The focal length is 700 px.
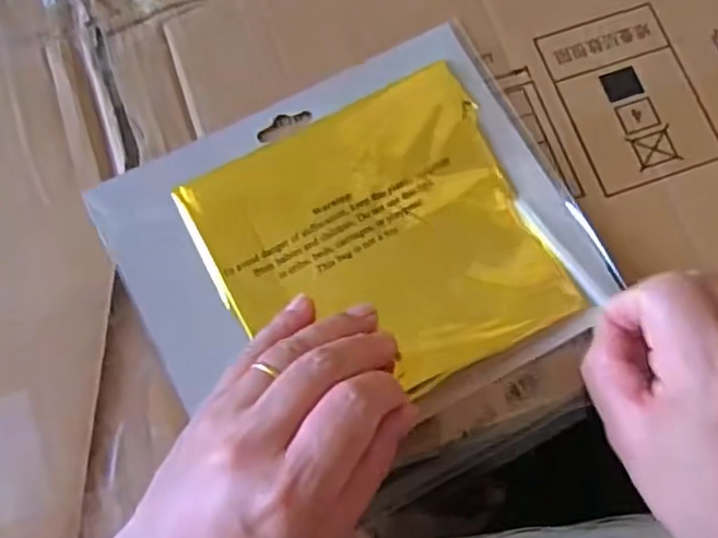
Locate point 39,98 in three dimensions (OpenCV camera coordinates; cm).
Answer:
(-15.5, -8.2, 34.7)

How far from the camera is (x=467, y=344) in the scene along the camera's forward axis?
30.9 cm

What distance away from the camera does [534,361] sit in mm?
306

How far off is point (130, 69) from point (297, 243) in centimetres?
12.6

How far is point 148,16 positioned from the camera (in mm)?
362

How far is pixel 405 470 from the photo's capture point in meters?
0.29

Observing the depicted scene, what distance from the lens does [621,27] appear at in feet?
1.16

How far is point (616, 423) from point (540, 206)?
0.11 meters

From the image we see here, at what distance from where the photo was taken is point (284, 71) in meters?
0.35

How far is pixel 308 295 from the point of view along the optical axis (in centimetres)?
31.2

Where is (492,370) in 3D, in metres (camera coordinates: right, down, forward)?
(0.059, 0.045, 0.307)

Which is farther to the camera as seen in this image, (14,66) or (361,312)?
(14,66)

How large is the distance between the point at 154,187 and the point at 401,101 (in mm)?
124

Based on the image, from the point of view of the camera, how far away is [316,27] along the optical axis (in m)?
0.36

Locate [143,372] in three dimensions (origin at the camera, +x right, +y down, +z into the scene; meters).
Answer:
(-0.094, 0.046, 0.311)

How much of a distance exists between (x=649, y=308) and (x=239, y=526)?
15.9 cm

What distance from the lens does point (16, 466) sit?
29.7 cm

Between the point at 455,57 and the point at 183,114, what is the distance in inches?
5.35

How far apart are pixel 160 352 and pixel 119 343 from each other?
18 mm

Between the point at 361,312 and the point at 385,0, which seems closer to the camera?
the point at 361,312
